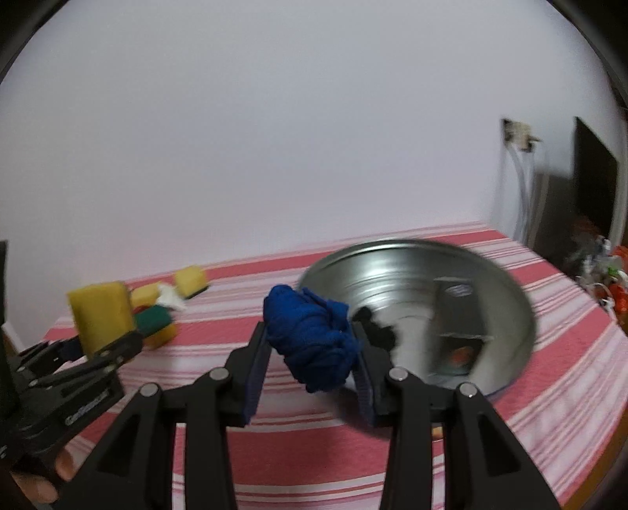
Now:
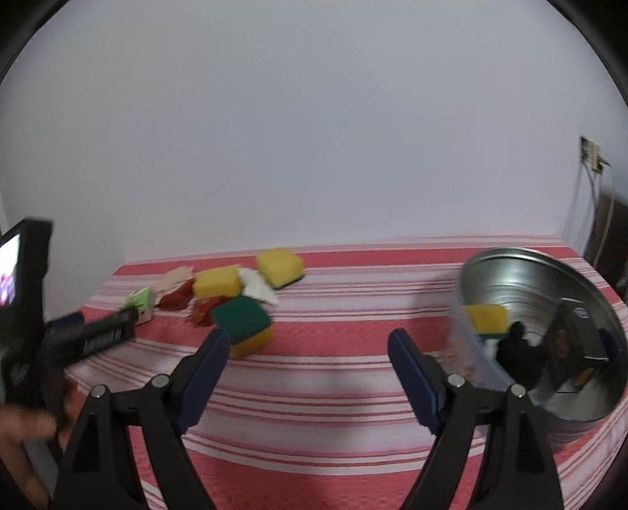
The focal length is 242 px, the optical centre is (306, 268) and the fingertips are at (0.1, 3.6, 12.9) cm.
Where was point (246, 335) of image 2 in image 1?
[151, 332]
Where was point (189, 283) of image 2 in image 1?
[123, 298]
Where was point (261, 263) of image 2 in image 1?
[177, 278]
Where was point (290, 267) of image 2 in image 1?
[195, 279]
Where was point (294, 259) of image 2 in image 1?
[200, 272]
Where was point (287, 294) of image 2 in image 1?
[194, 301]
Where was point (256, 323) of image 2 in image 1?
[158, 323]
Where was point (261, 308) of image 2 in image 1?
[168, 313]
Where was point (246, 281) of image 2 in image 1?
[160, 293]
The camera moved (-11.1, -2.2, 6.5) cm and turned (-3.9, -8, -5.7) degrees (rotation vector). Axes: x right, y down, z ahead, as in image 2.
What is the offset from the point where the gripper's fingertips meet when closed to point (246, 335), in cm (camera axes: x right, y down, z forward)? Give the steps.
Match in image 1: (151, 332)
Lens distortion: too large to triangulate
Depth by eye ≈ 23.2 cm
Right of the camera ≈ -6.0 cm
Down from the camera ≈ 6.8 cm
Offset = (right, down, depth) − fingertips = (-6.0, 6.8, 23.2) − (0.1, 3.6, 12.9) = (-6.1, 3.2, 10.3) cm
If I closed now, would that point be between the fingertips? no
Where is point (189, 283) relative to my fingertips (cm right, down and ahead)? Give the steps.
Match in image 1: (123, 298)
Lens distortion: too large to triangulate
Depth by eye ≈ 33.1 cm
Right of the camera ≈ -17.5 cm
Down from the camera ≈ 2.3 cm
Offset = (right, down, depth) − fingertips = (-17.5, 2.3, 33.1) − (0.1, 3.6, 12.9) = (-17.6, -1.3, 20.2) cm
If I closed now, would that point be between the fingertips? no
